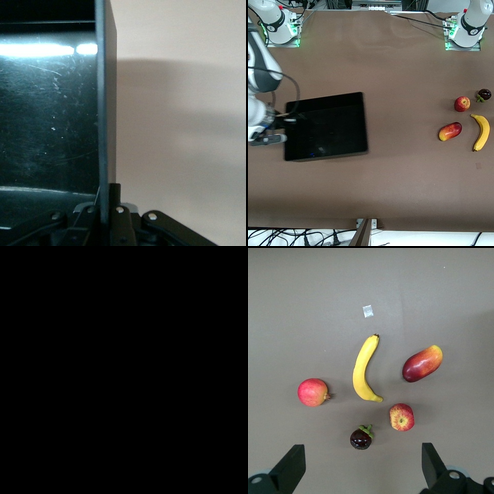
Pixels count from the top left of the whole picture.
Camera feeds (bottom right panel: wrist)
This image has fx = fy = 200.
**Distance and direction, both horizontal and vertical, from the gripper's aim to the banana seen at (363, 370) (cm)?**
left: 3 cm, then up: 4 cm

**I need to line up with the apple seen at (401, 416). How far sideways (cm)?**
right: 7 cm

**Compute the up-down displacement of the small pale tag seen at (368, 311) from the gripper's pointing axis in the gripper's frame. Report lengths in cm.**
up: 20 cm

**In gripper-forward terms, how far away is the banana seen at (363, 370) from the tips (cm)?**
37 cm

**From the camera, how far is the apple seen at (401, 416) (cm)?**
52 cm

**How far is the small pale tag seen at (368, 311) in front of your fingers, counting only the direction they point (cm)?**
39 cm

